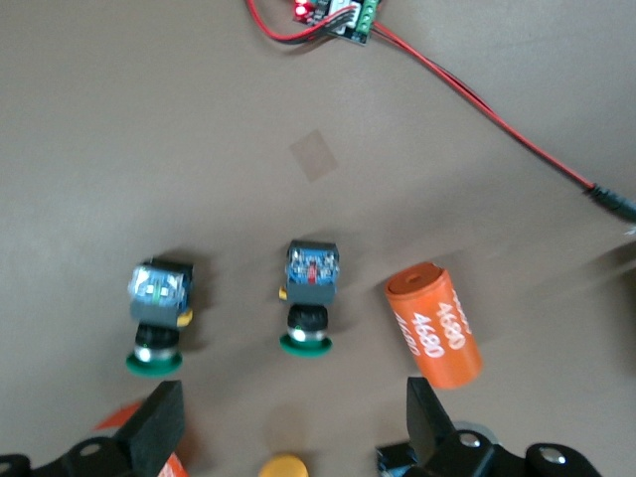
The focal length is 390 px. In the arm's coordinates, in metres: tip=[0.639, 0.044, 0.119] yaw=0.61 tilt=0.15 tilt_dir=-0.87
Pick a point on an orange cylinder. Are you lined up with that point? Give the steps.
Orange cylinder: pixel (420, 293)
Spot straight below the gripper: (303, 299)
Offset right in the picture ≈ 0.076 m
Offset up in the picture ≈ 0.006 m
Picture right, in the arm's axes = (cos(yaw), sin(yaw)) = (cos(0.61), sin(0.61)) = (0.820, 0.573)
Picture up, in the arm's axes = (-sin(yaw), cos(yaw)) = (-0.573, 0.820)
Move = offset right × picture right + offset up × picture up = 0.076 × (0.820, 0.573) + 0.006 × (-0.573, 0.820) = (0.059, 0.048) m
Target = tip + move = (0.639, 0.044) + (0.059, 0.048) = (0.698, 0.092) m
Length of the move = √(0.059² + 0.048²) = 0.076 m
Lined up (within 0.02 m)? 0.076 ≥ 0.02, so no
